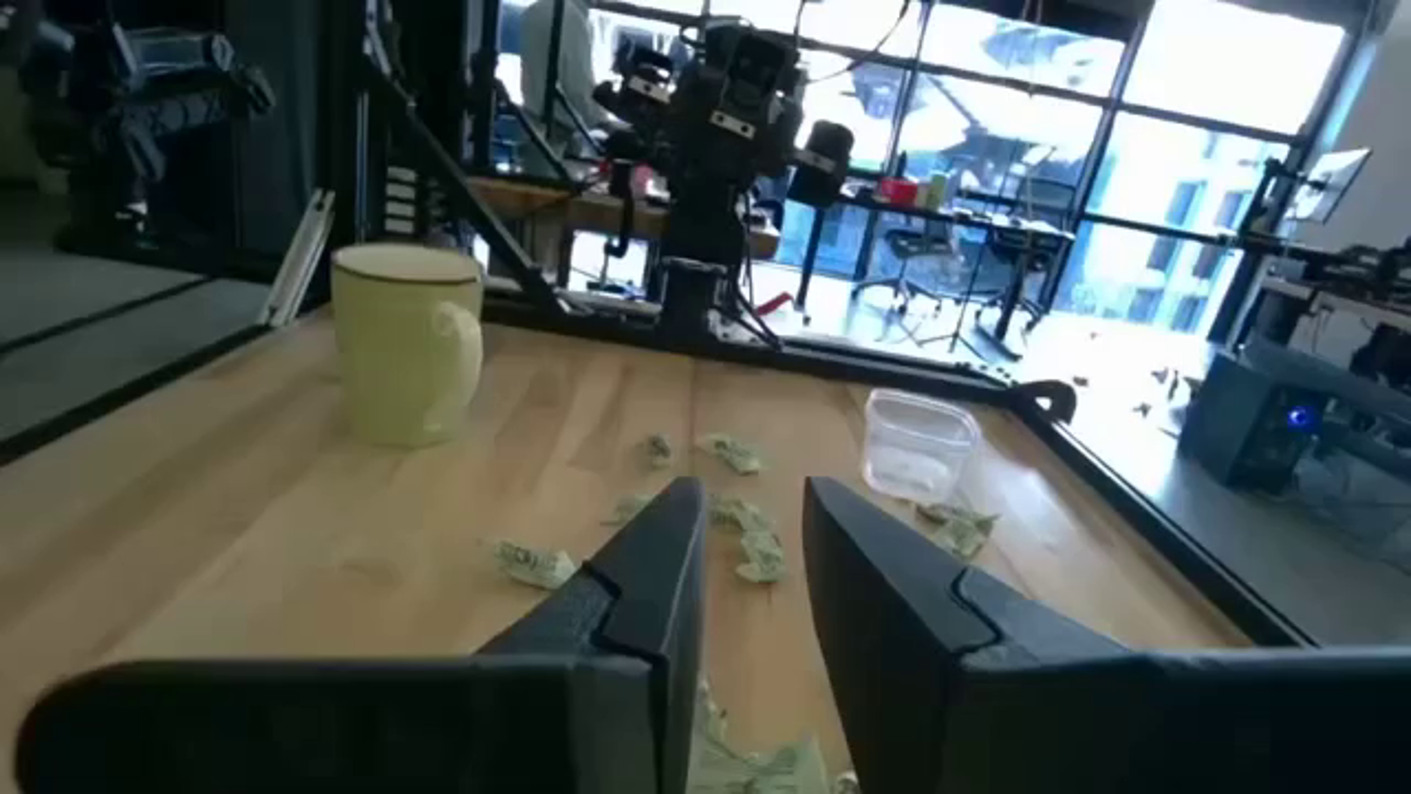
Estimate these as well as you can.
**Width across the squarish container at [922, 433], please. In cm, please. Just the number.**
7.2

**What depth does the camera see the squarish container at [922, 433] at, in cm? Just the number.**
52.8

